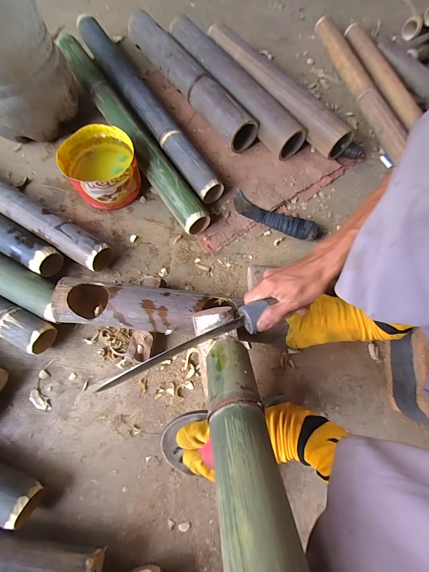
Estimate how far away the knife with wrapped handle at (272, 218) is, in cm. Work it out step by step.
Edges: (233, 200), (319, 237)
Real size ≈ 21.5 cm
Apparent size = √((319 − 233)² + (237 − 200)²) = 94 px
Focal length ≈ 270 px
Depth = focal length × real size / apparent size = 270 × 21.5 / 94 = 61.8 cm
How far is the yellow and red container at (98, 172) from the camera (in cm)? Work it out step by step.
Edges: (98, 123), (98, 209)
Real size ≈ 19.4 cm
Apparent size = 209 − 123 = 86 px
Depth = focal length × real size / apparent size = 270 × 19.4 / 86 = 60.9 cm
